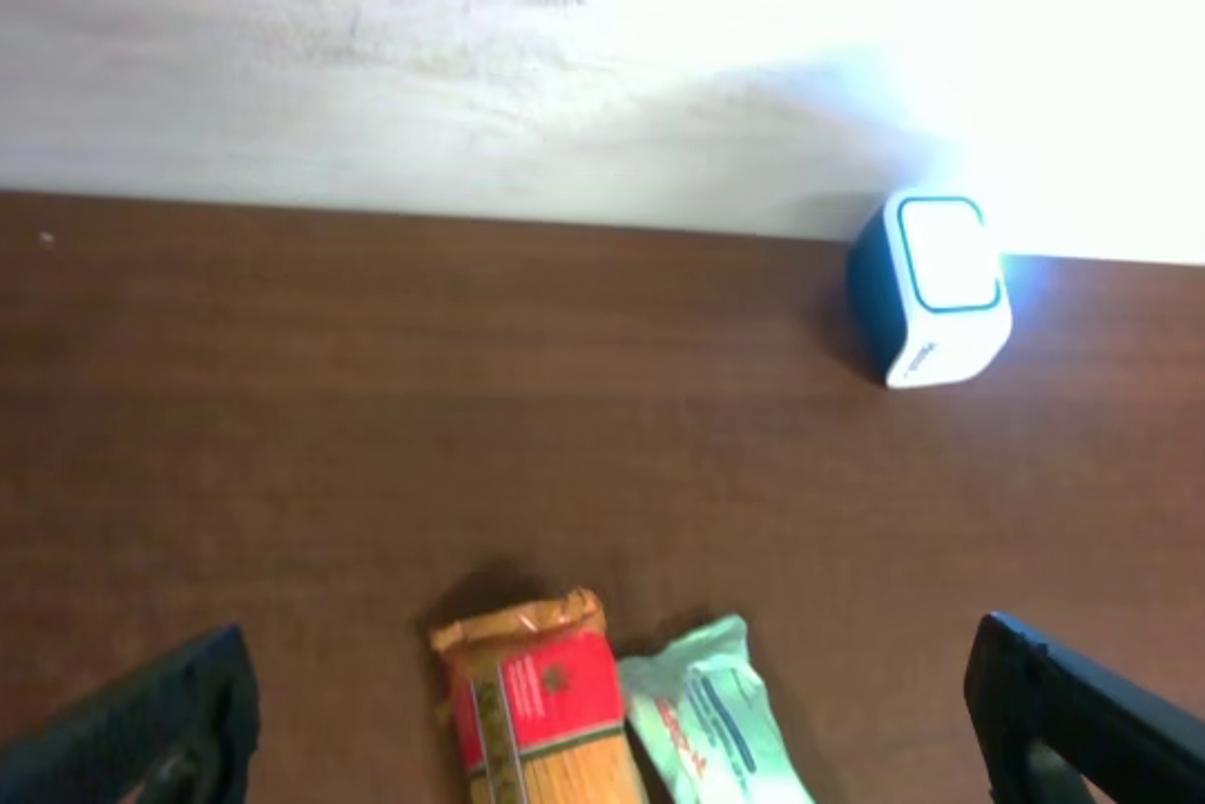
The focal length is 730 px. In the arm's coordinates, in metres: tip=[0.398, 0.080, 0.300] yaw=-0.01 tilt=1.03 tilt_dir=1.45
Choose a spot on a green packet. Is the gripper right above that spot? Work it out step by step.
Green packet: at (695, 691)
Spot straight below the gripper: (501, 802)
Offset right in the picture ≈ 0.092 m
Offset up in the picture ≈ 0.050 m
Picture right, in the arm's axes = (cos(yaw), sin(yaw)) = (cos(-0.01), sin(-0.01)) = (1.000, -0.010)
Picture up, in the arm's axes = (-sin(yaw), cos(yaw)) = (0.010, 1.000)
Move = offset right * picture right + offset up * picture up = 0.092 * (1.000, -0.010) + 0.050 * (0.010, 1.000) = (0.092, 0.049) m
Goal = tip + move = (0.398, 0.080) + (0.092, 0.049) = (0.490, 0.129) m
Length of the move = sqrt(0.092^2 + 0.049^2) = 0.104 m
Lined up (within 0.02 m)? 0.104 >= 0.02, so no
